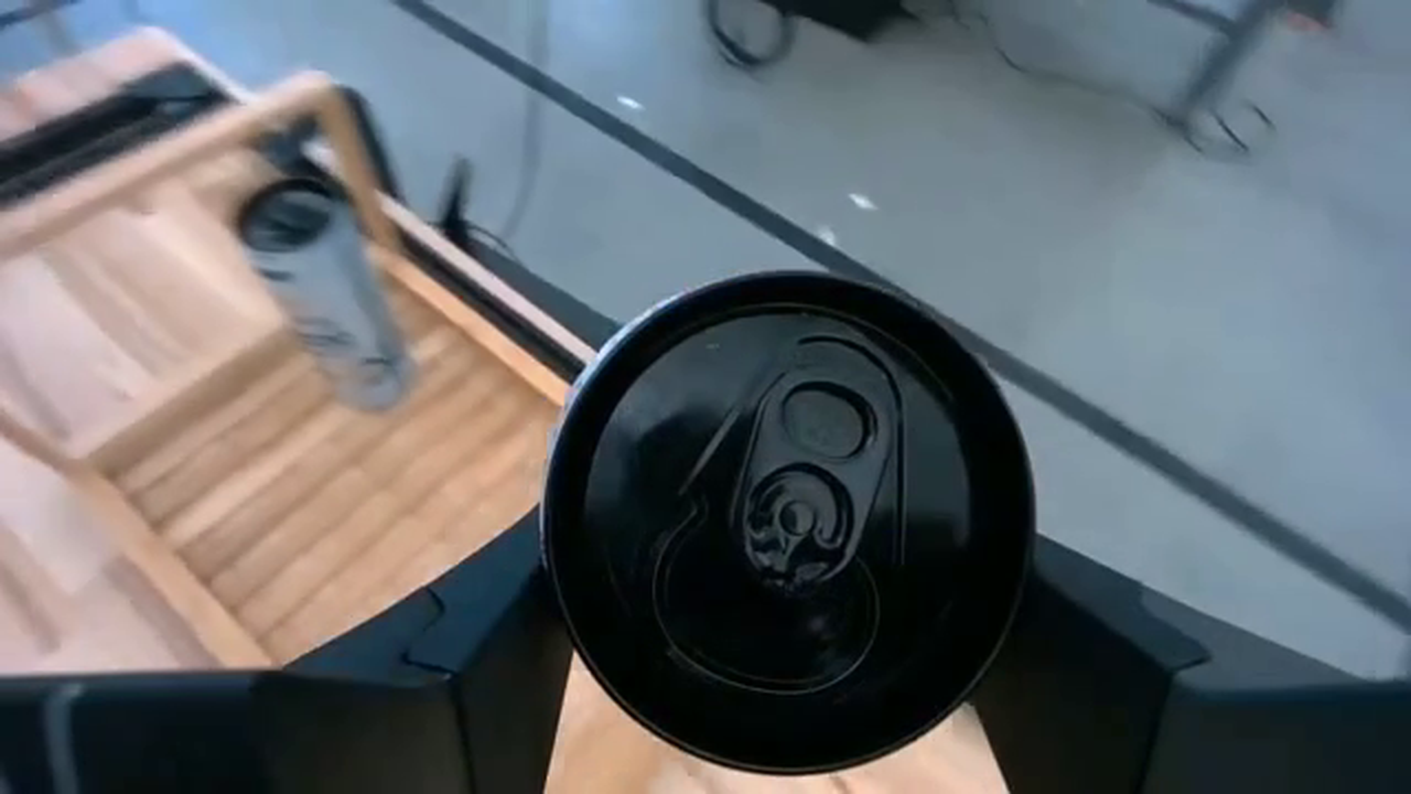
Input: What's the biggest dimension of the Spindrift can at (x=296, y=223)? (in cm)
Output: 15.8 cm
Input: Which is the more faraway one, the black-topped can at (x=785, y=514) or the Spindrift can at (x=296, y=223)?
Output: The Spindrift can
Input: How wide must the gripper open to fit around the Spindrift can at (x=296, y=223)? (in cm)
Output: 5.2 cm
